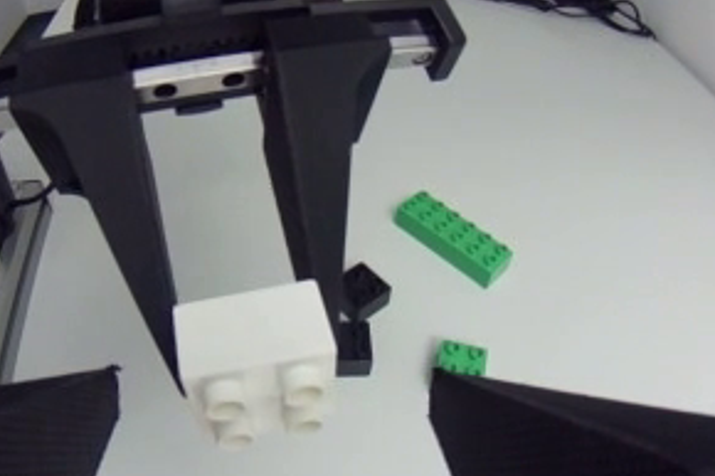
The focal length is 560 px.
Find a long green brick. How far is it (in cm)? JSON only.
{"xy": [447, 233], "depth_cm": 41.9}
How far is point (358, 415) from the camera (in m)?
0.34
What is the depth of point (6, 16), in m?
2.35
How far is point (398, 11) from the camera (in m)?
0.16
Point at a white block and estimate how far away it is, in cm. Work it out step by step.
Pixel: (257, 339)
Opposite edges: (184, 381), (337, 353)
Apparent span = sqrt((337 - 184)^2 + (381 - 353)^2) = 156 px
True span: about 3.1 cm
Depth = focal length * true span / apparent span = 560 * 3.1 / 156 = 11.1 cm
